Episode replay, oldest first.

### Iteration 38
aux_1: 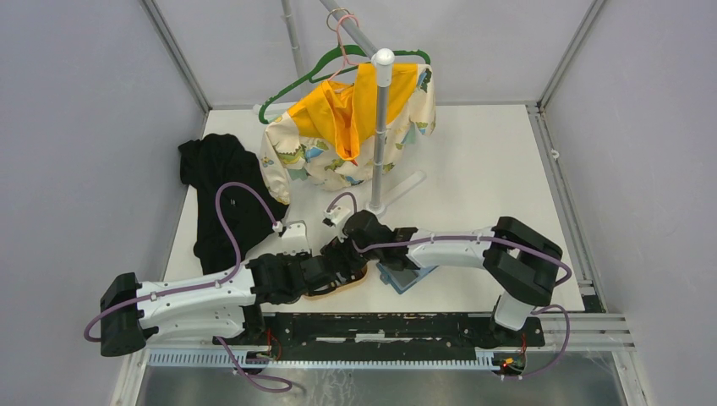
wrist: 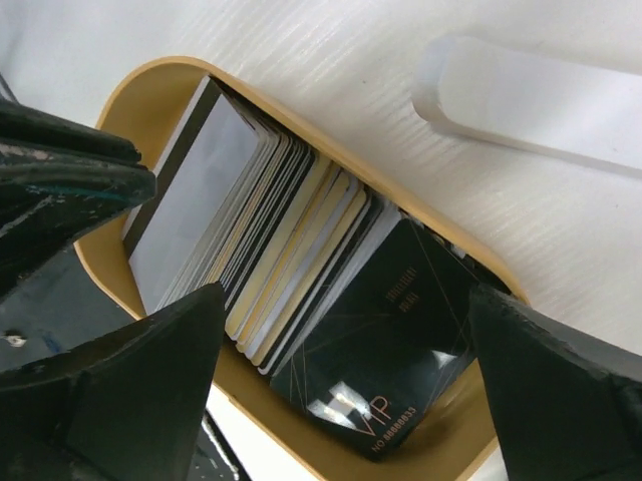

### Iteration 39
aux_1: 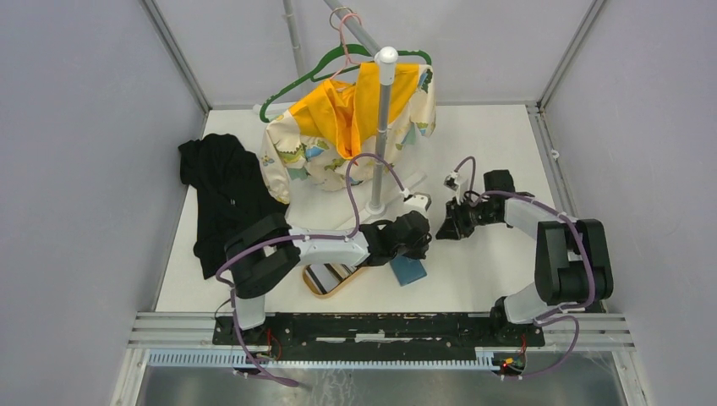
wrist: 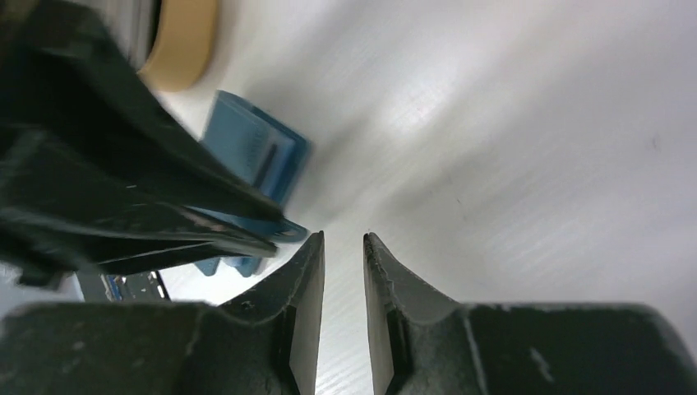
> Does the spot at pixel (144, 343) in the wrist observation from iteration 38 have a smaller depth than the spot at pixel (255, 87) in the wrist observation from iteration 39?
yes
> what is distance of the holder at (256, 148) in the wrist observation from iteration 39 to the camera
209 mm
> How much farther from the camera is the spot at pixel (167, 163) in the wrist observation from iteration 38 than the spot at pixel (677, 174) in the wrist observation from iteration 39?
48 mm
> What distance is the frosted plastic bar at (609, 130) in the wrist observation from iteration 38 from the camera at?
135 mm
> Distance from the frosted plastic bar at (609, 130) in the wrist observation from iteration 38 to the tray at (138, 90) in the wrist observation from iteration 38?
172 mm
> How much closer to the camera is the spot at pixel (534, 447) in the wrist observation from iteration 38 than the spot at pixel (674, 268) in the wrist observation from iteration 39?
43 mm
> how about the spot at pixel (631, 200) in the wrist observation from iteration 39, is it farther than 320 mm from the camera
no
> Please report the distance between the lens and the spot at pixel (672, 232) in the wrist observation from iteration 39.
138 mm
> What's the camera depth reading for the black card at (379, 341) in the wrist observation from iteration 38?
156 mm
